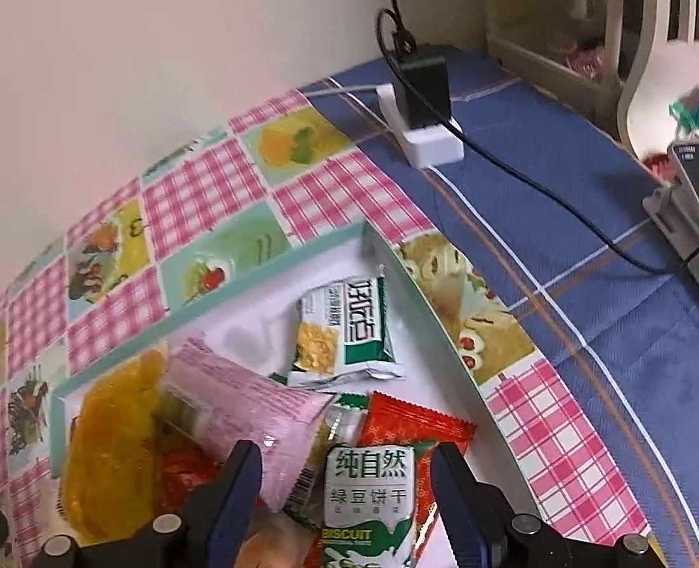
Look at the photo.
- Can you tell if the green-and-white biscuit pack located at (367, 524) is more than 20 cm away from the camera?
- No
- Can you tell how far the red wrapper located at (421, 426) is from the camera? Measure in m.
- 0.196 m or so.
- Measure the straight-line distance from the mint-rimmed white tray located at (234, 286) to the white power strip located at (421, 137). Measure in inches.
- Approximately 7.5 in.
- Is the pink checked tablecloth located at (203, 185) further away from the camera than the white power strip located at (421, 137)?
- Yes
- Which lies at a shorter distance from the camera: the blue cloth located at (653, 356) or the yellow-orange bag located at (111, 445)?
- Should be the yellow-orange bag.
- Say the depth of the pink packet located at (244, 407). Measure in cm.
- 17.2 cm, roughly.
